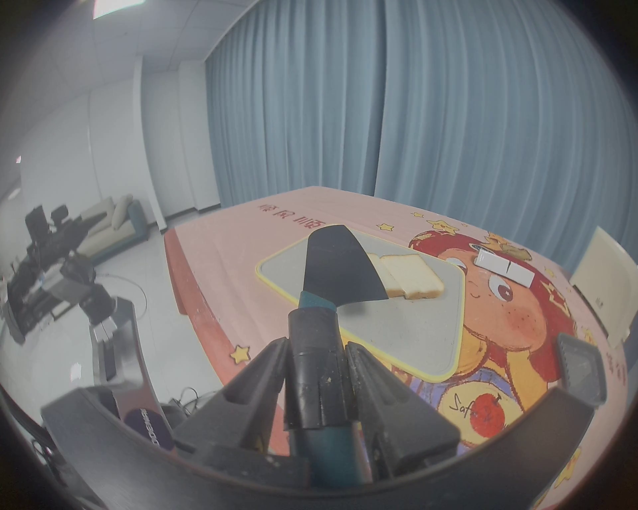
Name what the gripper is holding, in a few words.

A knife or spatula with a dark blade

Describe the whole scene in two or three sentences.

A gripper holds a dark-bladed utensil over a table with a pink cartoon-print cover, where slices of bread lie on a grey board with a yellow edge. Long blue curtains hang behind the table. To the left are another robot arm and a sofa in a white-walled room.

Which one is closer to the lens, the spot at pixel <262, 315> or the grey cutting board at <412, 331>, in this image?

grey cutting board at <412, 331>

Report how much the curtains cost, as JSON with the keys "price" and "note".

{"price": null, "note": "The price of the curtains can't be told from the photo."}

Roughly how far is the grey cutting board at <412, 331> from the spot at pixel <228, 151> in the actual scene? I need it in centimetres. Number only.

272.7

